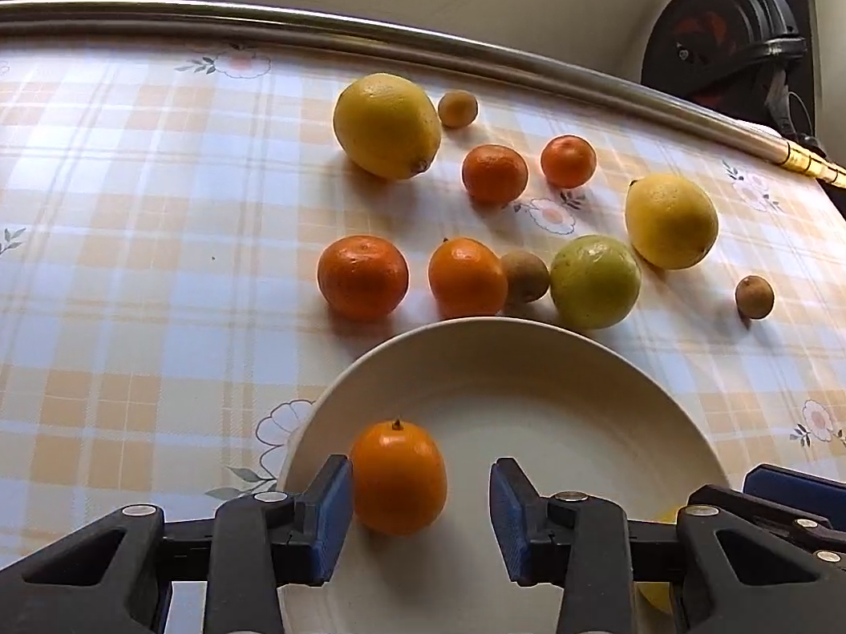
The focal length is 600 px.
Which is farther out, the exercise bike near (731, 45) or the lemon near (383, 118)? exercise bike
